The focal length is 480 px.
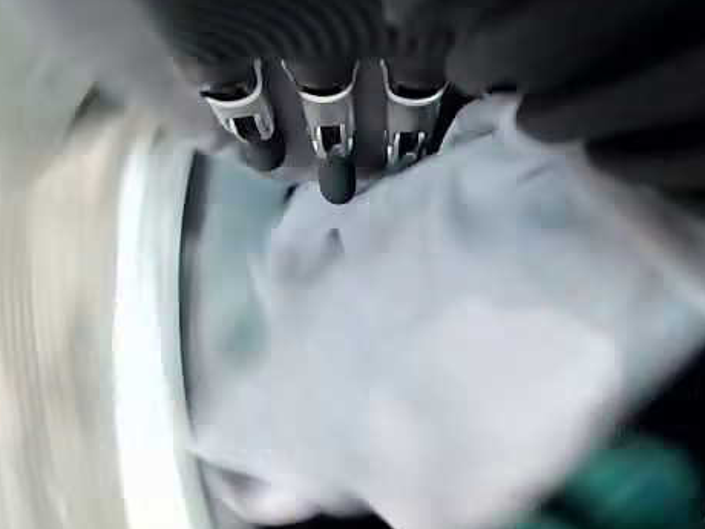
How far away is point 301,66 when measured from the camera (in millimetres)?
71

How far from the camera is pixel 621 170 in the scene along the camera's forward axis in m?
0.058

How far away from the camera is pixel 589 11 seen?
0.043m

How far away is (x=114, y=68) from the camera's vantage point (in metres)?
0.088

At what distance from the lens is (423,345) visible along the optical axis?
108 millimetres

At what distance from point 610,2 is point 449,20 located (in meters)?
0.016

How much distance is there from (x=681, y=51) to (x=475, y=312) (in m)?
0.064

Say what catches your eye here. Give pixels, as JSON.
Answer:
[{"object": "pale white cloth", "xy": [460, 368]}]

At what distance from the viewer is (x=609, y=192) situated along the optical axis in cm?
7.2

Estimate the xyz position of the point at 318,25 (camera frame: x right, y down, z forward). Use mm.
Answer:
(-4, -30, 60)

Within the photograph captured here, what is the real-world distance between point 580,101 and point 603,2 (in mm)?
12

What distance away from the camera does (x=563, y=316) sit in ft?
0.287

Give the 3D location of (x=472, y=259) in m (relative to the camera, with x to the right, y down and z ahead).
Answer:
(0.025, -0.001, 0.099)

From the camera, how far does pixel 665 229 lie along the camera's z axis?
6.6cm
